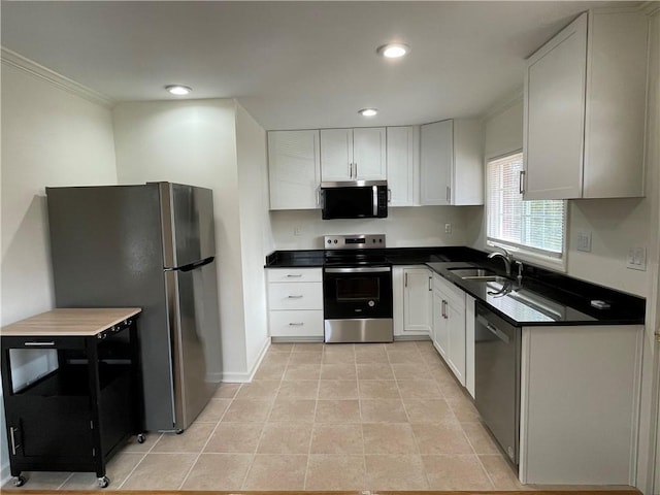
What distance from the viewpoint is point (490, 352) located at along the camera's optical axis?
2.12m

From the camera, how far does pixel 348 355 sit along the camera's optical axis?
3596 mm

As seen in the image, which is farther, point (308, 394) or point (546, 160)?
point (308, 394)

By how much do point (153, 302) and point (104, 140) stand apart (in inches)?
58.3

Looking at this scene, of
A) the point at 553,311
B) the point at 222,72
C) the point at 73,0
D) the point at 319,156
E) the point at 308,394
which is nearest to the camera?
the point at 73,0

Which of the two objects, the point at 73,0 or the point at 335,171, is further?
the point at 335,171

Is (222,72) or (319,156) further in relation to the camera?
(319,156)

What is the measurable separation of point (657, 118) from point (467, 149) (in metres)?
2.08

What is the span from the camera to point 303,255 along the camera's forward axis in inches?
173

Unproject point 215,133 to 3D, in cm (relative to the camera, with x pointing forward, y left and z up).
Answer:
(283, 92, 91)

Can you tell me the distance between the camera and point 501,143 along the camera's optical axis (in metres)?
3.25

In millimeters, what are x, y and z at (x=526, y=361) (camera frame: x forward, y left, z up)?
(1744, -968, -561)

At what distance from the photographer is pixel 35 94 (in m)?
2.18

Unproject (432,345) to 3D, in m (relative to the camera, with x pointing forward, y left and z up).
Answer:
(3.78, -1.10, -1.05)

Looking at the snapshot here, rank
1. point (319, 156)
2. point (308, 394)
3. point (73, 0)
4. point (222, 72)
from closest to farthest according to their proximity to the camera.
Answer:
point (73, 0), point (222, 72), point (308, 394), point (319, 156)

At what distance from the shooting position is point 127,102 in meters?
2.87

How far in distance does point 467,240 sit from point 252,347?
2769 millimetres

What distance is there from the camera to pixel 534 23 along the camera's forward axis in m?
1.74

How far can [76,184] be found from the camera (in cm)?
253

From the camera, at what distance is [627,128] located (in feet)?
5.49

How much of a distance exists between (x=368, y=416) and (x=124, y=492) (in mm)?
1505

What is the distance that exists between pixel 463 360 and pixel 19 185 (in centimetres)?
313

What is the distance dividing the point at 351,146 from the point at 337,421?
9.18ft
